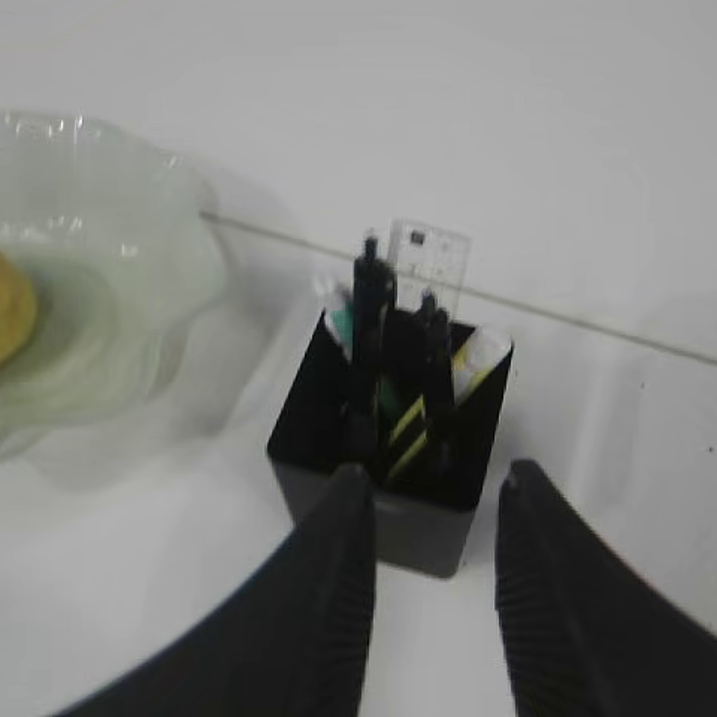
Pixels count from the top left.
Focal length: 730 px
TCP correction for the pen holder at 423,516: Left 0.0in, then down 3.6in.
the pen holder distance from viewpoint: 10.0in.
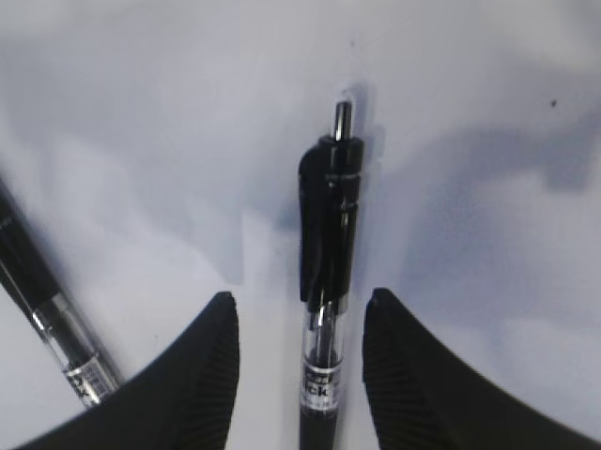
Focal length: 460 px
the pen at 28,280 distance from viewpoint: 5.5in.
